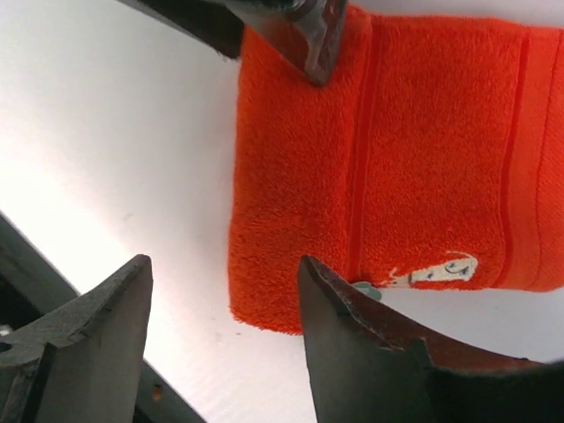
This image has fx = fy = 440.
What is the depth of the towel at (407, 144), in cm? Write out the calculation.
Actual size: about 11.7 cm
Endpoints: (396, 287), (417, 17)
Apparent size = sqrt((417 - 396)^2 + (287 - 17)^2) = 271 px
Depth = focal length * actual size / apparent size = 440 * 11.7 / 271 = 19.0 cm
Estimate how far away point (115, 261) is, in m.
0.197
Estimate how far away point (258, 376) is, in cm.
22.6
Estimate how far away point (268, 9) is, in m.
0.089
